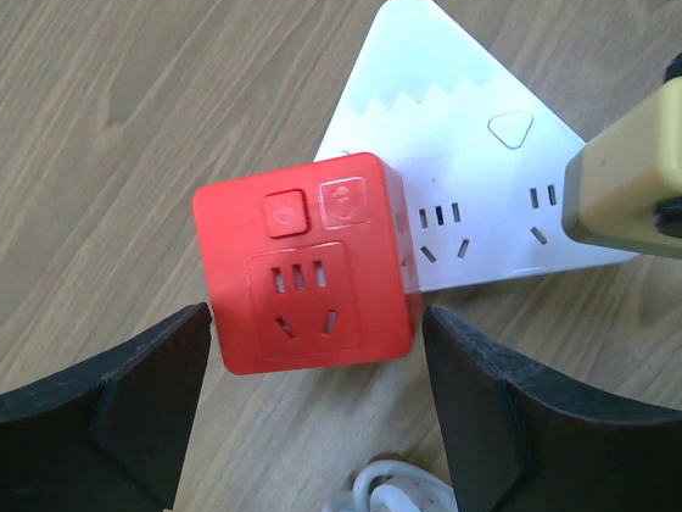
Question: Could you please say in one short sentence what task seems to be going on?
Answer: The gripper seems to be picking up or placing the item between its fingers.

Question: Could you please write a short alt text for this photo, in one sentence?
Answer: A gripper's dark fingers on either side of a boxy electrical item, with other objects on a wood-grain surface.

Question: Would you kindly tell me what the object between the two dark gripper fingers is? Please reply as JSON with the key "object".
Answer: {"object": "red cube-shaped socket adapter"}

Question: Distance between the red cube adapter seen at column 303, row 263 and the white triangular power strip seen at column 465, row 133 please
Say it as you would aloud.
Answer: Nine centimetres.

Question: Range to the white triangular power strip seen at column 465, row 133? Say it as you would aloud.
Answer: Eighteen centimetres.

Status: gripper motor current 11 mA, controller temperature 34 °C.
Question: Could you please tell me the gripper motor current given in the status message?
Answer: 11 mA

